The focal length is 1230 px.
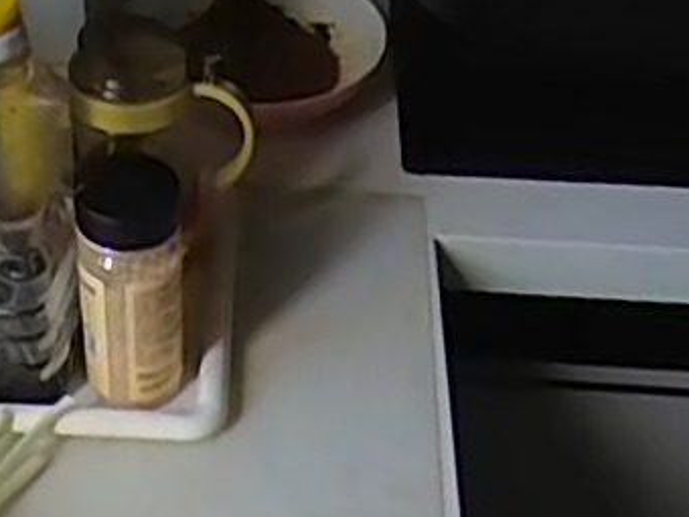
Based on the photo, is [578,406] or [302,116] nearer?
[302,116]

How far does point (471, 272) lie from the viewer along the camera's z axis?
0.912 m

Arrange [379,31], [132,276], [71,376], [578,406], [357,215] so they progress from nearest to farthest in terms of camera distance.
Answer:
[132,276] < [71,376] < [357,215] < [379,31] < [578,406]

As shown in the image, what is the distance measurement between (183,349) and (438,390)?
0.532ft

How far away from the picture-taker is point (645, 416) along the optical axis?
3.638ft

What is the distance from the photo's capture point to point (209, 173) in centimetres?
82.7

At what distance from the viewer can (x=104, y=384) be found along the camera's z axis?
0.712m

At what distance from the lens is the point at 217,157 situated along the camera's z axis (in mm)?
824

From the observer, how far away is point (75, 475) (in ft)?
2.228

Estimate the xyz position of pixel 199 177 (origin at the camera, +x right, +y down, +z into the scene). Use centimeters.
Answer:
(-9.8, -5.5, 82.9)

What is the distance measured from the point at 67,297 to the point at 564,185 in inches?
16.06

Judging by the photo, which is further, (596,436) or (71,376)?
(596,436)

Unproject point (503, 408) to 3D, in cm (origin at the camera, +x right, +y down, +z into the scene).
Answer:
(13.9, 13.2, 109.9)

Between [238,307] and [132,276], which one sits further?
[238,307]

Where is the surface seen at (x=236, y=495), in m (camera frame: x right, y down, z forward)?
(-0.061, 0.134, 0.696)

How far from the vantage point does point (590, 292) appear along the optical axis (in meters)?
0.927

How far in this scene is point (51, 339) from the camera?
2.258 feet

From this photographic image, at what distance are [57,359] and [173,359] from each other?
0.218ft

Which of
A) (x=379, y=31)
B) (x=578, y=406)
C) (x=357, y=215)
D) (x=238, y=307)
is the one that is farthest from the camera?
(x=578, y=406)

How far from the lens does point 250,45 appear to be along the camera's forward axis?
3.501ft

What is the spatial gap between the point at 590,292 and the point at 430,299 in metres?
0.143

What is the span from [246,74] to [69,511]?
19.97 inches

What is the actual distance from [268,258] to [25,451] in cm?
22.1
